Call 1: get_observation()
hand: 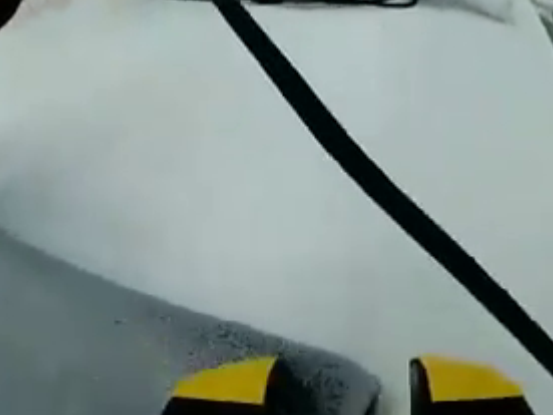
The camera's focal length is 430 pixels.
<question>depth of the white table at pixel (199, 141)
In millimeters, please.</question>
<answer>The depth is 229mm.</answer>
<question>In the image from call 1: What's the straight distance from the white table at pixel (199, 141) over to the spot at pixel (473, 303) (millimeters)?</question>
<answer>approx 161mm</answer>
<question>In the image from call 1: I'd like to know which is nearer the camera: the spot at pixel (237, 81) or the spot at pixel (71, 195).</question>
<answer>Pretty sure it's the spot at pixel (71, 195).</answer>
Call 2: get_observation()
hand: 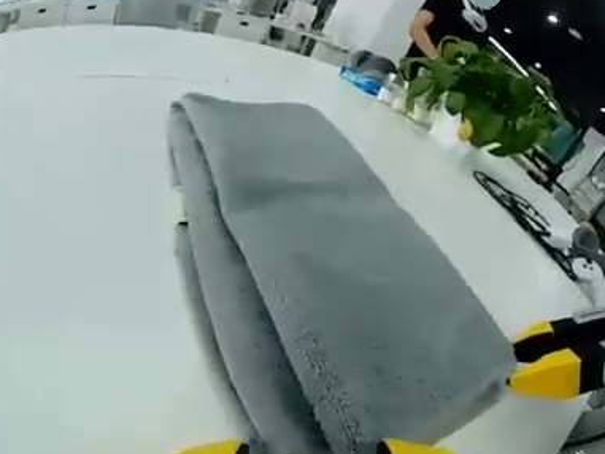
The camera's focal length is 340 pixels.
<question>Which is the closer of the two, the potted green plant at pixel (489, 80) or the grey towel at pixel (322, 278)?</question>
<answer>The grey towel is in front.</answer>
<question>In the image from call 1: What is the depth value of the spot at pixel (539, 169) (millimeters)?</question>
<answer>Its depth is about 200mm.</answer>
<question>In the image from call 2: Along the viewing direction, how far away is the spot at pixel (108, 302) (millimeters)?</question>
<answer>Roughly 141mm.</answer>
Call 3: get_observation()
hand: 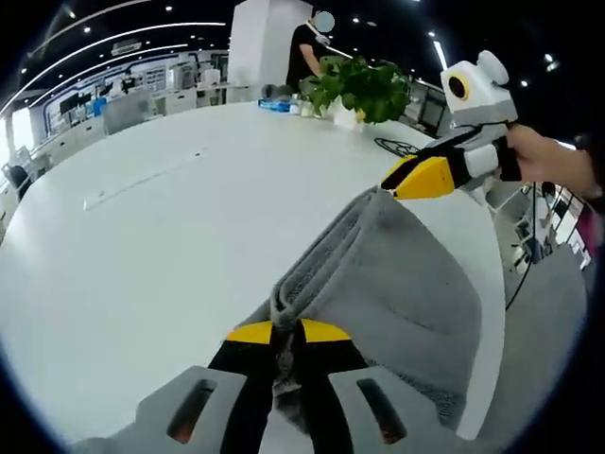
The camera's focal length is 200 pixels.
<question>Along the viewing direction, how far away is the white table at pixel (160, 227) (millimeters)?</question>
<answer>191mm or so.</answer>
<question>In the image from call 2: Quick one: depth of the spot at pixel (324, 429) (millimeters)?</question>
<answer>The camera is 113mm from the spot at pixel (324, 429).</answer>
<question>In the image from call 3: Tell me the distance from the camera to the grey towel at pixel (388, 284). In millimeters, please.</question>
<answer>I'd estimate 153mm.</answer>
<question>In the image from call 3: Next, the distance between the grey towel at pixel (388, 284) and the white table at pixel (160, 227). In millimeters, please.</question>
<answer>Approximately 239mm.</answer>
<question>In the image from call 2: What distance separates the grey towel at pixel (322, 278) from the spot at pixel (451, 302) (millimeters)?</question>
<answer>About 92mm, straight-line.</answer>
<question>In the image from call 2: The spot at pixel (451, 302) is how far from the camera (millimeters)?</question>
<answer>Estimated at 201mm.</answer>
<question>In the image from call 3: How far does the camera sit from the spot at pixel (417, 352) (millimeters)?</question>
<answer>Around 108mm.</answer>
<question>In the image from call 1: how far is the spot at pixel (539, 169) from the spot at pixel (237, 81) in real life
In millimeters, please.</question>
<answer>Around 197mm.</answer>
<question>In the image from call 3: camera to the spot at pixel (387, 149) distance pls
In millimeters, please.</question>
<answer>Around 533mm.</answer>
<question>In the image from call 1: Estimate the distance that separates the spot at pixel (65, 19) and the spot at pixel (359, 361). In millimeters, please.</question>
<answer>It's about 460mm.</answer>
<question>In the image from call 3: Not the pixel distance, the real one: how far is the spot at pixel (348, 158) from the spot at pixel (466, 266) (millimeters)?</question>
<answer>Looks like 319mm.</answer>
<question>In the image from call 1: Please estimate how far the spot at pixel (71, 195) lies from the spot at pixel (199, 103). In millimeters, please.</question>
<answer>Straight line: 99mm.</answer>
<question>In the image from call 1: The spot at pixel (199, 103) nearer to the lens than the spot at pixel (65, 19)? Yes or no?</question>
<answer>Yes</answer>
